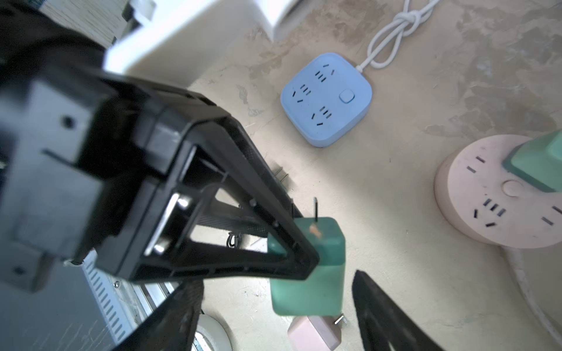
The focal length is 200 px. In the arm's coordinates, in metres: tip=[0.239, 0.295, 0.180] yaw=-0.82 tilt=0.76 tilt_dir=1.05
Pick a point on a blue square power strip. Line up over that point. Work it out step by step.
Blue square power strip: at (326, 96)
Going straight down, the gripper lands at: (280, 284)
Offset right in the image ≈ 0.026 m
Offset up in the image ≈ 0.178 m
Image right, in the arm's axes = (cos(yaw), sin(yaw)) = (cos(-0.82), sin(-0.82)) = (0.682, -0.731)
Image up, in the arm's axes = (-sin(yaw), cos(yaw)) = (0.731, 0.682)
Move = offset right × image right + offset up × image up = 0.026 × (0.682, -0.731) + 0.178 × (0.731, 0.682) = (0.148, 0.102) m
Goal = tip + move = (0.239, 0.295) + (0.148, 0.102) = (0.387, 0.397) m
Length of the move = √(0.148² + 0.102²) = 0.180 m
Already lined up (within 0.02 m)? 0.180 ≥ 0.02, so no
